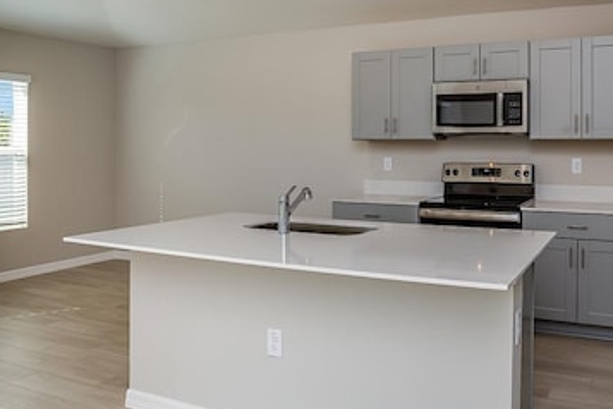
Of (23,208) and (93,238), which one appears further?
(23,208)

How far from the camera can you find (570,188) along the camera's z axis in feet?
13.6

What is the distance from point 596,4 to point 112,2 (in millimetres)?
3899

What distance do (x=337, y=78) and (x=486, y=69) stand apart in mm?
1594

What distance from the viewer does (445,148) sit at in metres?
4.69

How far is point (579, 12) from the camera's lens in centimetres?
403

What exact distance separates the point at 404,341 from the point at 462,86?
8.45 ft

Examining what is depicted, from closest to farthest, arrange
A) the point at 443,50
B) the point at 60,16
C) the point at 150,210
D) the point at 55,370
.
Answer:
1. the point at 55,370
2. the point at 443,50
3. the point at 60,16
4. the point at 150,210

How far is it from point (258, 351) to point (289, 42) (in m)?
3.69

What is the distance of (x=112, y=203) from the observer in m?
6.92

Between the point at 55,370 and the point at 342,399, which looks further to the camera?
the point at 55,370

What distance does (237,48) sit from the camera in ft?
19.2

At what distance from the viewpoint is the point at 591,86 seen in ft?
12.0

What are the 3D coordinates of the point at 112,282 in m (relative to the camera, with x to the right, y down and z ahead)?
(-1.74, 0.70, 5.67)

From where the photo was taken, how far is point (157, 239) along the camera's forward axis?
2548 millimetres

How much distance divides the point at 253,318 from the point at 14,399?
1392 mm

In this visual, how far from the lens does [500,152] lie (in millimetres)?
4399

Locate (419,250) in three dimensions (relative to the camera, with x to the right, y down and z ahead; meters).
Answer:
(0.45, 0.18, 2.21)

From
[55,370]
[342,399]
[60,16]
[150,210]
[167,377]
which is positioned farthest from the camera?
[150,210]

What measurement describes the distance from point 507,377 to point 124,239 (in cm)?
164

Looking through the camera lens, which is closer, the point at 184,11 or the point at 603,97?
the point at 603,97

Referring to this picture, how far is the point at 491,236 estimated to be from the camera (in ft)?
8.10

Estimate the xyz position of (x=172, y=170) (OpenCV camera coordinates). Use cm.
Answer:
(-142, -38, 645)
